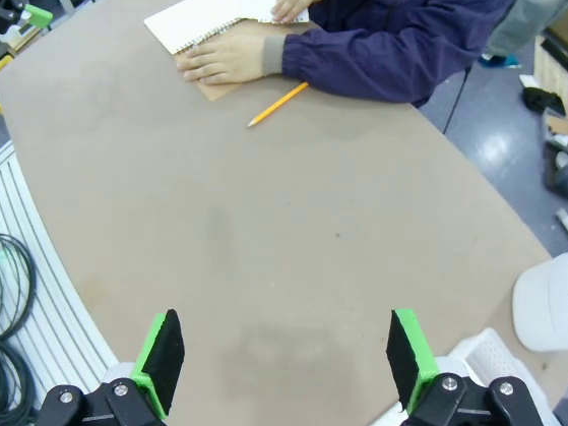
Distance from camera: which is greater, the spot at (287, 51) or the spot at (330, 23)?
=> The spot at (330, 23).
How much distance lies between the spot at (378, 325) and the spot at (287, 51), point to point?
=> Approximately 429mm.
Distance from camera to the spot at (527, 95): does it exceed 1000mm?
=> Yes.
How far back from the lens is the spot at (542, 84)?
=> Approximately 1790mm.
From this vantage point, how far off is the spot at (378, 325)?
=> Approximately 459mm.
